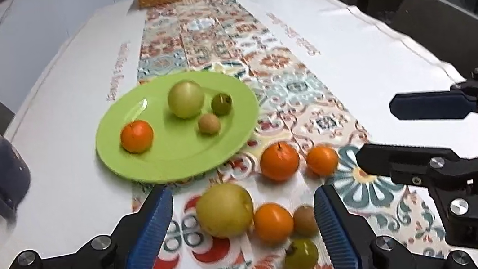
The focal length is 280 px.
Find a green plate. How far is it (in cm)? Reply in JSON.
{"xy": [174, 159], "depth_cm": 31.2}
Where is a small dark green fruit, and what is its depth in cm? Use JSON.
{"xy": [222, 103], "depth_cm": 35.4}
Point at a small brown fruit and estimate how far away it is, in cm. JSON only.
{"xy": [208, 123], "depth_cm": 32.8}
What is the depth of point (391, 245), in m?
0.068
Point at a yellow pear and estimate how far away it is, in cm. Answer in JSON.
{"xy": [223, 210], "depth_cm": 21.4}
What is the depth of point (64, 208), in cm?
26.7
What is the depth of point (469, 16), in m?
0.412
